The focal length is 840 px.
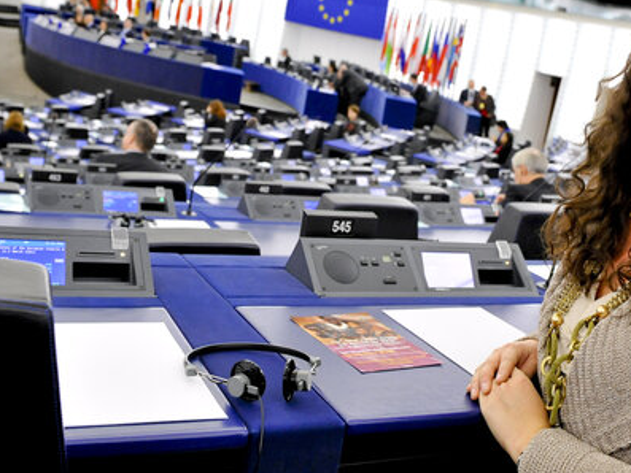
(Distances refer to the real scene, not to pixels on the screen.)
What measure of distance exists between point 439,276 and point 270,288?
1.35 ft

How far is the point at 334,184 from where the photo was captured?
16.5 feet

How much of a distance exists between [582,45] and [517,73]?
1468mm

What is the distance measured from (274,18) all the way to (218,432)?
19.6 meters

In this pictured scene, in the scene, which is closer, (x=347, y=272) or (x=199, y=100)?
(x=347, y=272)

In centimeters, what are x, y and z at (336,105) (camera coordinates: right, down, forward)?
(35, -219, 1399)

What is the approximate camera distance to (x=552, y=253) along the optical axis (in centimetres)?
140

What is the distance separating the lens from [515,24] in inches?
582

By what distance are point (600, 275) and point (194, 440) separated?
0.62 m

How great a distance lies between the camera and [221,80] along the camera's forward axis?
14.0 metres

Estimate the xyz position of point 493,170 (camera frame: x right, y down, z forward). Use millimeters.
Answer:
(1962, -725, 9149)

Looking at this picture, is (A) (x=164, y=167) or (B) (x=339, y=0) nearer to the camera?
(A) (x=164, y=167)

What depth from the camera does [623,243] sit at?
1.25 m

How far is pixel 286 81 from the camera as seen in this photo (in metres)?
15.4

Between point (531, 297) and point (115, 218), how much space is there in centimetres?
103

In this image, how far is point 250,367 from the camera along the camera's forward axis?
49.4 inches

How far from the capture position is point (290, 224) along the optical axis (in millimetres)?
3532

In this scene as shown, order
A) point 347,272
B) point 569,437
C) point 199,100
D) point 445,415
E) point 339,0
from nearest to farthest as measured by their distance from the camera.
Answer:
point 569,437 → point 445,415 → point 347,272 → point 199,100 → point 339,0

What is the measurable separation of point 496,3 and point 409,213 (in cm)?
1409

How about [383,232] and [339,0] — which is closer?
[383,232]

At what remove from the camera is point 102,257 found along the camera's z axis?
1740mm

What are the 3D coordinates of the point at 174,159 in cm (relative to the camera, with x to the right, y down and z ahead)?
(-103, -57, 629)

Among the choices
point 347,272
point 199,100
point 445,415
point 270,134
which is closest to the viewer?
point 445,415
